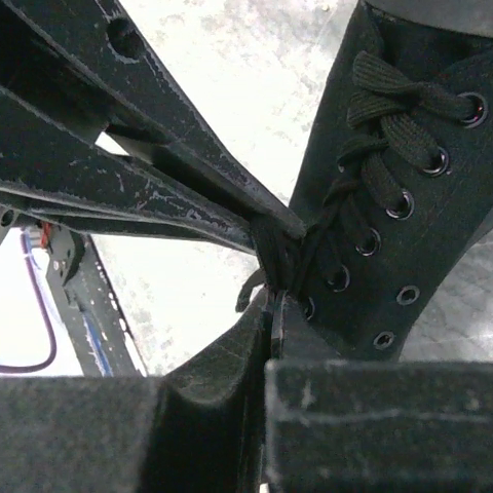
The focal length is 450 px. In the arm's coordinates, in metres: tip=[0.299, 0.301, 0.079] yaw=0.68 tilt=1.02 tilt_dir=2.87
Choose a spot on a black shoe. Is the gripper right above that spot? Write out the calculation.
Black shoe: pixel (462, 79)
Where the gripper would land: (391, 274)
Offset right in the image ≈ 0.051 m
Offset up in the image ≈ 0.067 m
Image right, in the arm's axes = (cos(yaw), sin(yaw)) = (cos(0.68), sin(0.68)) = (0.778, 0.629)
Image up, in the arm's axes = (-sin(yaw), cos(yaw)) = (-0.629, 0.778)
Move = offset right × image right + offset up × image up = 0.051 × (0.778, 0.629) + 0.067 × (-0.629, 0.778) = (-0.002, 0.084) m
Goal = tip + move = (0.299, 0.301) + (-0.002, 0.084) = (0.297, 0.385) m
Distance to move = √((-0.002)² + 0.084²) = 0.084 m
Lined up (within 0.02 m)? 0.084 ≥ 0.02, so no
